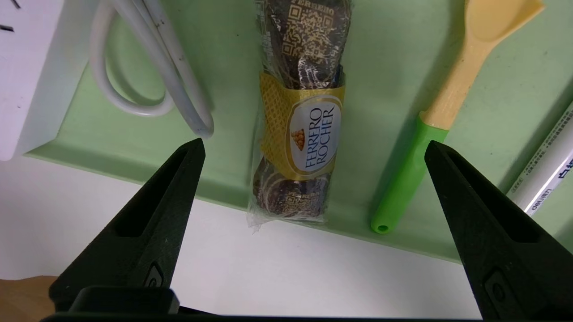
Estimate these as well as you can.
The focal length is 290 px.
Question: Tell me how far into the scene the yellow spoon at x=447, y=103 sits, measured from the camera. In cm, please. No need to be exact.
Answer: 14 cm

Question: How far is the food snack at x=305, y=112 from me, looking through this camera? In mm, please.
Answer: 118 mm

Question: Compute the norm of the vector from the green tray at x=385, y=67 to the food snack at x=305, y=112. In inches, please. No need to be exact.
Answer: 2 in

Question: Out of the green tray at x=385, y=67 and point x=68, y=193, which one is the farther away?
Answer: Point x=68, y=193

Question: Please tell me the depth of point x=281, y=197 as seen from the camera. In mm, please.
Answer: 147 mm

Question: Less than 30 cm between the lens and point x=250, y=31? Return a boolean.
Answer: True

